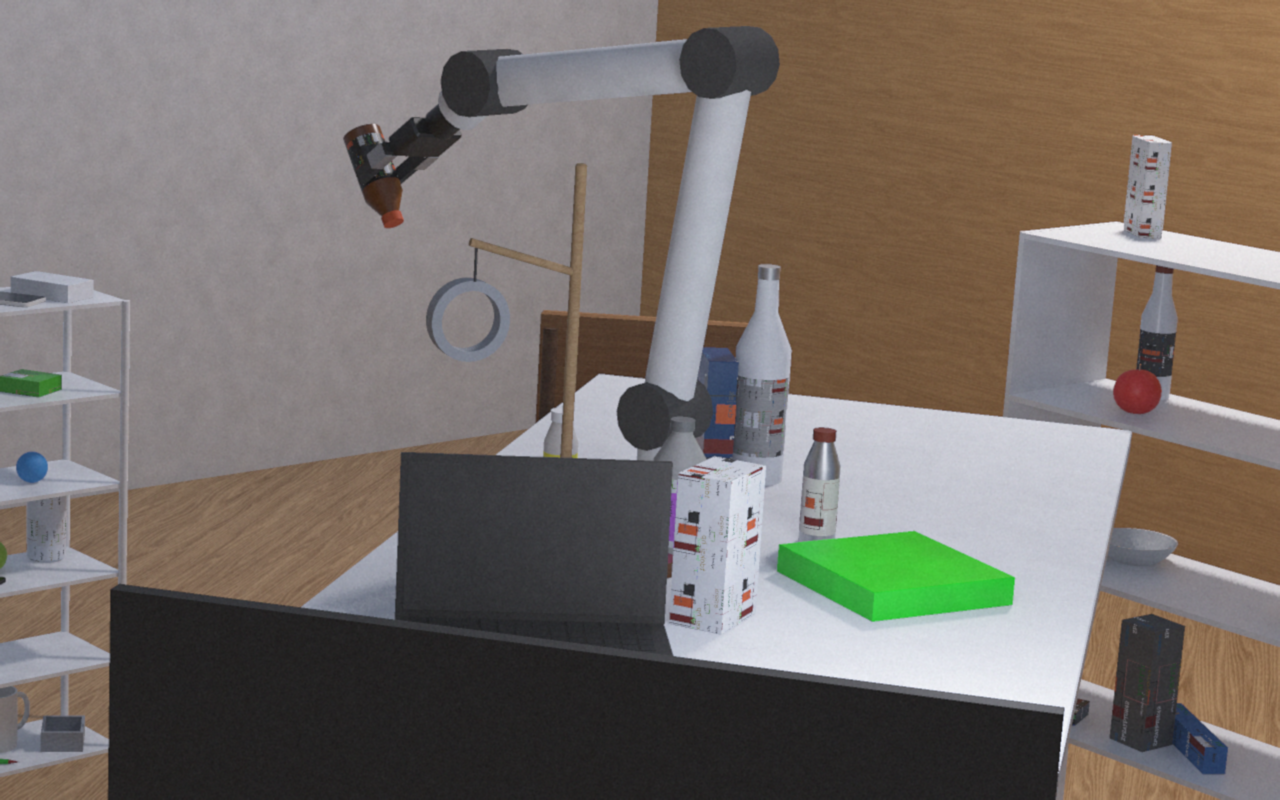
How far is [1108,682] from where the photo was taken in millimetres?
5439

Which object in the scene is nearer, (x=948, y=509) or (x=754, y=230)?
(x=948, y=509)

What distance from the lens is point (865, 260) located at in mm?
6923

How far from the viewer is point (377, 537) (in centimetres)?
620.2

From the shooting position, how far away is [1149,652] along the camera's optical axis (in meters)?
4.164

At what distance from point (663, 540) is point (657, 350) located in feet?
1.792

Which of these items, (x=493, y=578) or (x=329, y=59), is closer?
(x=493, y=578)

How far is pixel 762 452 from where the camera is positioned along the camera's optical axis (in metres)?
3.489

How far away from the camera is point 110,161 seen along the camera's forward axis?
6.267 meters

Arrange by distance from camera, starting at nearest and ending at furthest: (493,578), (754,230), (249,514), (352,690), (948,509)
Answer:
(352,690) < (493,578) < (948,509) < (249,514) < (754,230)

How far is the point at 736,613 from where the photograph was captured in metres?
2.870

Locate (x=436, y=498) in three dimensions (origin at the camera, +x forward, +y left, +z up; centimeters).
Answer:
(278.7, 22.4, -10.8)

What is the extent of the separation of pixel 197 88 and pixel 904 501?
3415 millimetres

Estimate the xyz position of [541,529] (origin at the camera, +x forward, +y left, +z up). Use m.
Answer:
(2.802, 0.109, -0.143)

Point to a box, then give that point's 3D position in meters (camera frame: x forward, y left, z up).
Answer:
(895, 575), at (2.983, -0.301, -0.207)

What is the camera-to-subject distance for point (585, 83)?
10.883 feet

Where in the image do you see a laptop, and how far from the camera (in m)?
(536,547), 2.804 m

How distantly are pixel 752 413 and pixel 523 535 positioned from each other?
2.448 ft

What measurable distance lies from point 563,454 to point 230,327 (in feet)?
11.731
